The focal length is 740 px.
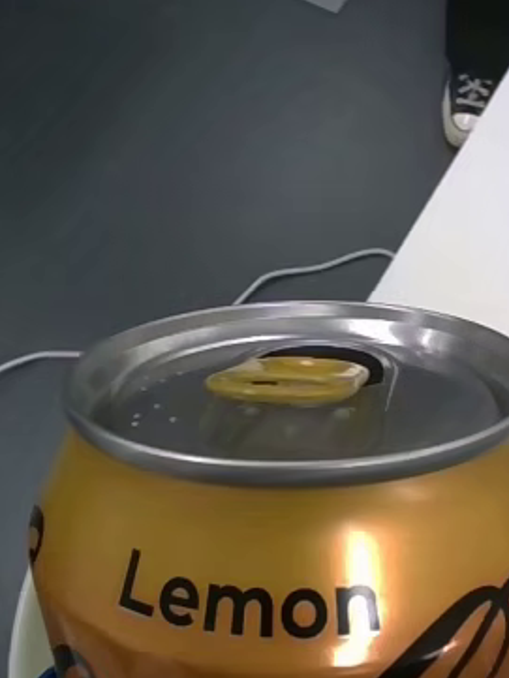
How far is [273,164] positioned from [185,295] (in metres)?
0.331

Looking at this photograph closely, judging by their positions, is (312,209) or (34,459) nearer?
(34,459)

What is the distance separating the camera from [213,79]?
5.361ft

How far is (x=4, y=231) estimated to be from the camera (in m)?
1.542

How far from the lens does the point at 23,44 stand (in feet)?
5.723

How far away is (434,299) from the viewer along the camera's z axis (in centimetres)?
52.5

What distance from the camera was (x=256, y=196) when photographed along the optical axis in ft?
4.925

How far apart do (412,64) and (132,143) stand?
605 mm

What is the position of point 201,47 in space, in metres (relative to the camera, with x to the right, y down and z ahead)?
(-0.109, -0.623, 1.674)

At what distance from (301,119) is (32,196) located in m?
0.568

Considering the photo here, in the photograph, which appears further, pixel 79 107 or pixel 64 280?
pixel 79 107

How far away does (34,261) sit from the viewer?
1505 mm

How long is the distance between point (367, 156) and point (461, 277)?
1.028m

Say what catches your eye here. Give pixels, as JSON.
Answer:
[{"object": "can", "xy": [310, 637]}]

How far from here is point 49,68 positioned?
5.598 feet

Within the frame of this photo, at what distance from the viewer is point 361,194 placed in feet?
4.832

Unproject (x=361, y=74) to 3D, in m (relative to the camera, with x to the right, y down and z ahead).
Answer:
(0.227, -0.550, 1.590)

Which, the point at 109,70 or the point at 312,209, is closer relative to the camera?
the point at 312,209
